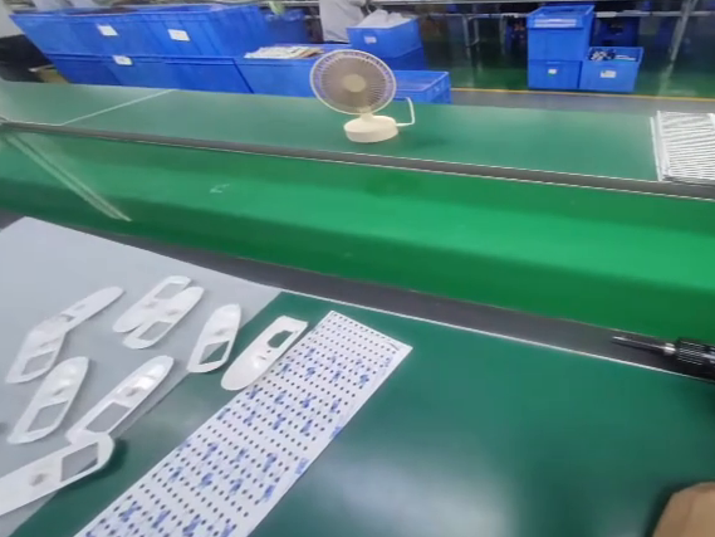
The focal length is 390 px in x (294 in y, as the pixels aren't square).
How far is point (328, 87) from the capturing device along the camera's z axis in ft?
2.38

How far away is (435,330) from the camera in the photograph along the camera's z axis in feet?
1.42

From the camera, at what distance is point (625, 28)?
9.277 feet

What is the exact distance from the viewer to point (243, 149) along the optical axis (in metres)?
0.83

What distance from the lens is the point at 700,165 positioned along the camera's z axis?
0.47 metres

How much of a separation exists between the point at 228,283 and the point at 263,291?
0.06 metres

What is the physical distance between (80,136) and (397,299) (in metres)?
1.04

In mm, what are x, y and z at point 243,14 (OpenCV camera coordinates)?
(-707, -2024, 2326)

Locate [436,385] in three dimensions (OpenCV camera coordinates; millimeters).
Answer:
(77, 142, 394)

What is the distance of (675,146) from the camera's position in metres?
0.52

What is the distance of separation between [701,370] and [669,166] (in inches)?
17.55

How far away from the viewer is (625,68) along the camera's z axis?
7.416 feet

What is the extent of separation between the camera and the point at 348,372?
0.44m

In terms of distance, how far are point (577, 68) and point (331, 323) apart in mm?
3091

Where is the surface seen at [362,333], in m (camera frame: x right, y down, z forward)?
(0.011, 0.089, 0.467)

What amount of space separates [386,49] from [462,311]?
11.719 ft

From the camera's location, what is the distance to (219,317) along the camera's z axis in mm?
549
